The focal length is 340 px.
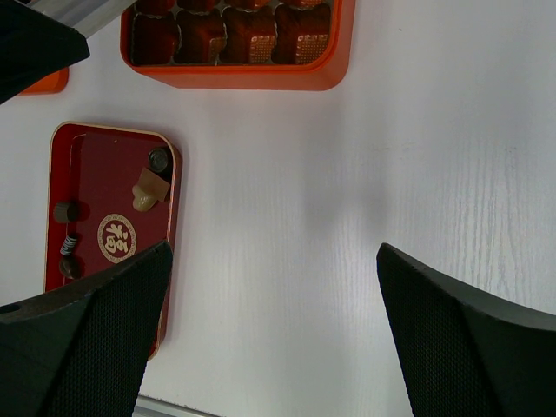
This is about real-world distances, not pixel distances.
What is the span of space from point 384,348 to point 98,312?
0.26 m

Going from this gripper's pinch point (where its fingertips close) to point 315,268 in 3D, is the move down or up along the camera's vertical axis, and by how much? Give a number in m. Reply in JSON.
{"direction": "down", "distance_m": 0.036}

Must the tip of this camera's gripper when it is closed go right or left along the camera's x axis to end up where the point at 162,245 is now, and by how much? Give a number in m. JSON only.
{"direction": "left", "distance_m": 0.045}

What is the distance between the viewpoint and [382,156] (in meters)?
0.27

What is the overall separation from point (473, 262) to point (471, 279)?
13 mm

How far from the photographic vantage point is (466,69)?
9.78 inches

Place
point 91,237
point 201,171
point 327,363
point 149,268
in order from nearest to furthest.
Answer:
point 149,268 → point 327,363 → point 201,171 → point 91,237

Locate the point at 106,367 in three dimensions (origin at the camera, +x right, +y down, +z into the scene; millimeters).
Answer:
(-48, 44, 94)

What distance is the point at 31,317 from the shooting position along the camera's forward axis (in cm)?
6.7

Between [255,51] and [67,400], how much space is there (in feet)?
0.94

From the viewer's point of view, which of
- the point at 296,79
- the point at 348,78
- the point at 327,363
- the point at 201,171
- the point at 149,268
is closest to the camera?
the point at 149,268

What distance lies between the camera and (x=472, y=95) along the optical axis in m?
0.25

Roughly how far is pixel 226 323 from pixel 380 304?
0.15 metres

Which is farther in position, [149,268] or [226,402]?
[226,402]

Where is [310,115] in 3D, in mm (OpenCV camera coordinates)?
(27, -79, 291)

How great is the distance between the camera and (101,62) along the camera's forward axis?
36.4 centimetres

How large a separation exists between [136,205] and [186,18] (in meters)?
0.18

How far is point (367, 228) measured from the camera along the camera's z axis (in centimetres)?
28.3

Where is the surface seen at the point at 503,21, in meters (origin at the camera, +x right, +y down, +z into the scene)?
(0.159, -0.132, 0.238)

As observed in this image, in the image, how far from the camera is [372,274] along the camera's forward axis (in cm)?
28.4

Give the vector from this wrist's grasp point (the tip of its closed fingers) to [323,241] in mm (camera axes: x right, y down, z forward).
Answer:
(41, 11, 147)

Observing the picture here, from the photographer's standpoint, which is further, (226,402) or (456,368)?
(226,402)

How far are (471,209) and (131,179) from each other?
32.2 centimetres

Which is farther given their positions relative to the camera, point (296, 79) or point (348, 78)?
point (348, 78)

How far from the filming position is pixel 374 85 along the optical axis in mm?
271

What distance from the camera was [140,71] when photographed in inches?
11.19

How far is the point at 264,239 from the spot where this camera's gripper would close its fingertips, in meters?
0.17
